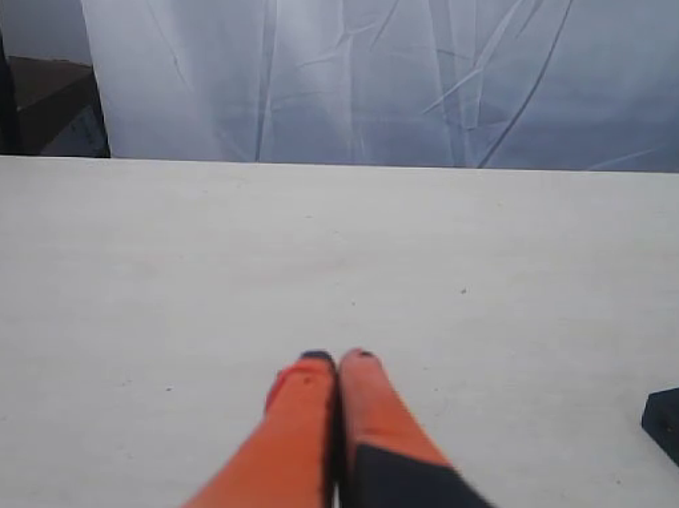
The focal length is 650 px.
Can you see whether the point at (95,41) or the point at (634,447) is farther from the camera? The point at (95,41).
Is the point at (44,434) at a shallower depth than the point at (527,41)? Yes.
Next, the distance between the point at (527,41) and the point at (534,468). Approximately 53.7 cm.
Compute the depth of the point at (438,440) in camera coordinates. Approximately 36.8 cm.
